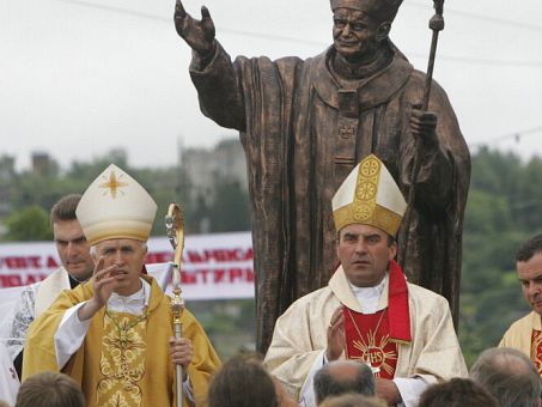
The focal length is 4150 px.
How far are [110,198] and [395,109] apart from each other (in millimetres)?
1683

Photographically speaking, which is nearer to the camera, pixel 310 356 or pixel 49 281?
pixel 310 356

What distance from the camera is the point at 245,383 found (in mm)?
14132

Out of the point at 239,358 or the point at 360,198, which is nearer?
the point at 239,358

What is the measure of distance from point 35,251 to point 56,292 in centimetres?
2353

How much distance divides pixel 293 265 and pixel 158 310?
1.39 metres

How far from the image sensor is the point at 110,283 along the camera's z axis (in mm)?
17197

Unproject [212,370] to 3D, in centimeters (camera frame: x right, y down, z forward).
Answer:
(-25, 72, 1790)

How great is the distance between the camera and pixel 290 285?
1938 cm

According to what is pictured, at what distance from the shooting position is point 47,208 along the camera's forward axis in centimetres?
6397

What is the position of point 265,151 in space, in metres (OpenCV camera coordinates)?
(-0.03, -0.24, 19.24)

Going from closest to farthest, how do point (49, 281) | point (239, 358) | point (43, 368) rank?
point (239, 358)
point (43, 368)
point (49, 281)

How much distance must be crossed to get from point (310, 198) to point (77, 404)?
180 inches

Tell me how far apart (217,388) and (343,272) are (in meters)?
3.95

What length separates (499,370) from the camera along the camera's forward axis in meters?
15.3

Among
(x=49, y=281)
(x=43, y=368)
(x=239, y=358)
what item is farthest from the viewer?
(x=49, y=281)

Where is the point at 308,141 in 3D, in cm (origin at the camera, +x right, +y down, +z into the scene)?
(17, -29, 1921)

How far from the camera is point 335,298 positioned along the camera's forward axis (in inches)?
713

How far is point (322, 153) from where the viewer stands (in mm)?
19176

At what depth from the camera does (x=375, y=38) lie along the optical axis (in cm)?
1890

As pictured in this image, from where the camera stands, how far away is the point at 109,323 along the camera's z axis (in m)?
18.0

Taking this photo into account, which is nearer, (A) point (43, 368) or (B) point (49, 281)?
(A) point (43, 368)

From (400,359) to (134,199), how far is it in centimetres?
135
